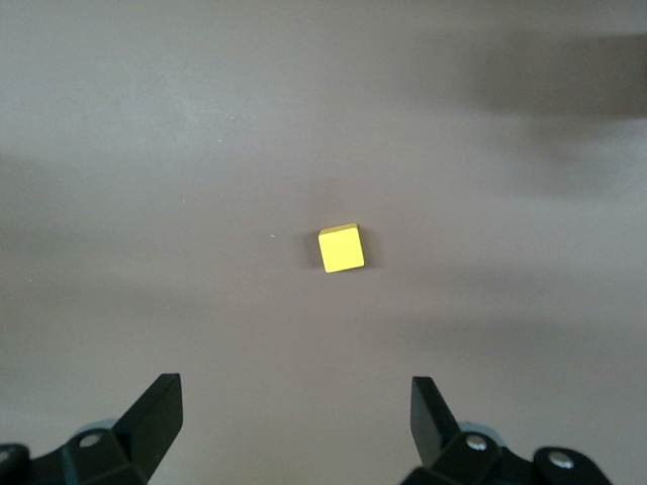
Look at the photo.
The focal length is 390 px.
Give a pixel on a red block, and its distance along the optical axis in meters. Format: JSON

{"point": null, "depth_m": null}

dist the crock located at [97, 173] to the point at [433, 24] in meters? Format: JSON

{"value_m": null}

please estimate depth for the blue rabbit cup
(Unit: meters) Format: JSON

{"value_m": null}

What is the depth value of the block in meters? Format: JSON

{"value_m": 0.483}

